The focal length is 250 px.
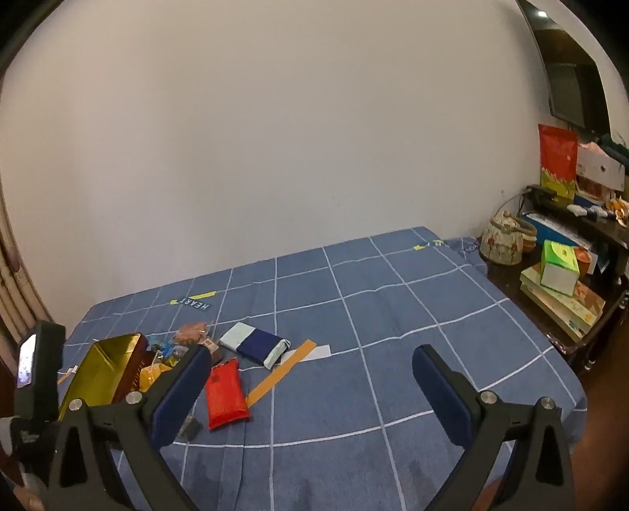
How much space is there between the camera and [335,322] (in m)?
0.38

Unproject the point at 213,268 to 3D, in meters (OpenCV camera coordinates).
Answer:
(-0.284, 0.035, 0.646)

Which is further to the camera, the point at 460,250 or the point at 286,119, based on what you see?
the point at 460,250

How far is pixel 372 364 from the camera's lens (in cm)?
29.0

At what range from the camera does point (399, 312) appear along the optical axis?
14.52 inches

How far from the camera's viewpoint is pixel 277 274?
1.843 feet

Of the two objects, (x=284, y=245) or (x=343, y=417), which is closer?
(x=343, y=417)

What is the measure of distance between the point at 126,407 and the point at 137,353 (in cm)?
39.6

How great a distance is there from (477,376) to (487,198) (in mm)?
640

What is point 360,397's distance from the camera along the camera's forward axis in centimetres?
25.0

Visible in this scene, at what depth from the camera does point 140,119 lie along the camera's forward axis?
44.4 cm

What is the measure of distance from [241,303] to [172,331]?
6.63 inches

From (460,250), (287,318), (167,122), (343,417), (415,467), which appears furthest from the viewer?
(460,250)

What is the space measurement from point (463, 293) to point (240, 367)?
1.278ft

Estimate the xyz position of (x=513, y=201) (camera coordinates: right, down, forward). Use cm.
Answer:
(70.5, -20.7, 63.9)

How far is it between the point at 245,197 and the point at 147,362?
0.44m

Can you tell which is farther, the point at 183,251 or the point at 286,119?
the point at 183,251

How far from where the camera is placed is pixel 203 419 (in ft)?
0.80

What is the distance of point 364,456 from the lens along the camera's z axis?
0.592 ft

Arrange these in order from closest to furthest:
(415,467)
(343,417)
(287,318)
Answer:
1. (415,467)
2. (343,417)
3. (287,318)

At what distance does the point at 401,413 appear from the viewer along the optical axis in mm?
216

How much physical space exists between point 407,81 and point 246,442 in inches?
31.56

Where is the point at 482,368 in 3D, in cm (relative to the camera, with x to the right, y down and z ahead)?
(21.5, 13.9, 23.2)
